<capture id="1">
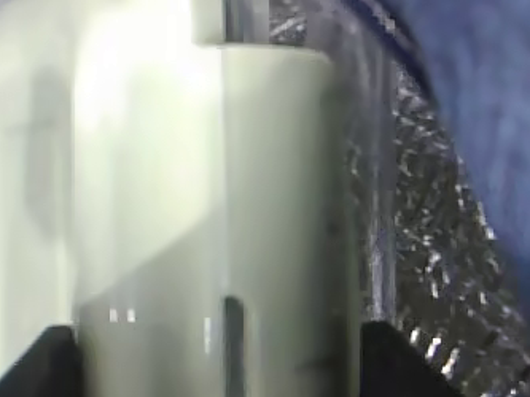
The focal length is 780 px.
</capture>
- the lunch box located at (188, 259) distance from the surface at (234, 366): 15 millimetres.
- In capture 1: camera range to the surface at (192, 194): 98 millimetres.
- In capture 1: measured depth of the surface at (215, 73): 96 millimetres.
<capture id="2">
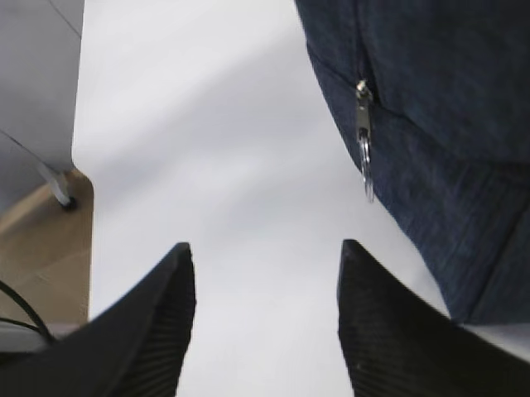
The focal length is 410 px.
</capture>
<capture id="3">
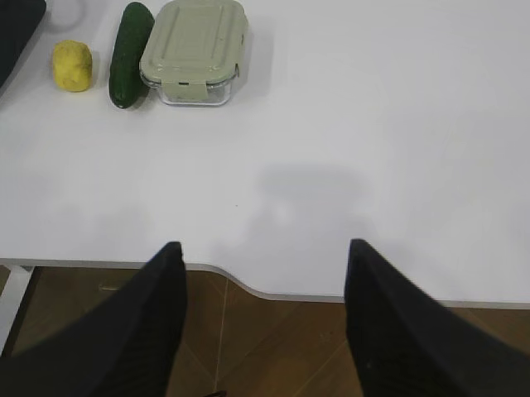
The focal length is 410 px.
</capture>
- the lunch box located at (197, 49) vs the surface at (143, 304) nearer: The surface at (143, 304).
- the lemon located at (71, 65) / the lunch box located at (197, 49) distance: 145 millimetres.
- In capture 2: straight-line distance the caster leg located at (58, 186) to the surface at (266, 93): 1427 millimetres.
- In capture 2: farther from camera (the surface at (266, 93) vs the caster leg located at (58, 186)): The caster leg located at (58, 186).
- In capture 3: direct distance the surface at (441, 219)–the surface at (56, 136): 402 millimetres.
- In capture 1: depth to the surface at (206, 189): 97 millimetres.
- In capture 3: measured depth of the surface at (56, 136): 442 millimetres.
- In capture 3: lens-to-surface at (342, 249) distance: 361 millimetres.
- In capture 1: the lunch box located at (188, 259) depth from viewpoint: 98 millimetres.
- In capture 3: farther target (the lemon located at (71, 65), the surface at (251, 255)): The lemon located at (71, 65).
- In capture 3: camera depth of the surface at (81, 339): 73 millimetres.
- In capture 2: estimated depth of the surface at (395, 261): 202 millimetres.
